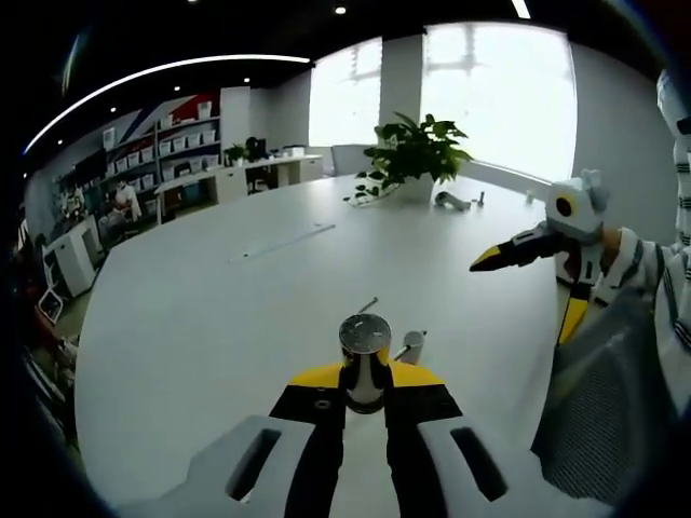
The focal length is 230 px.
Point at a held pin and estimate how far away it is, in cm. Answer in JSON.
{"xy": [364, 345], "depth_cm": 8.0}
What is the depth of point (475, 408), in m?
0.19
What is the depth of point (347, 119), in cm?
303.7
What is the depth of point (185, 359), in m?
0.22
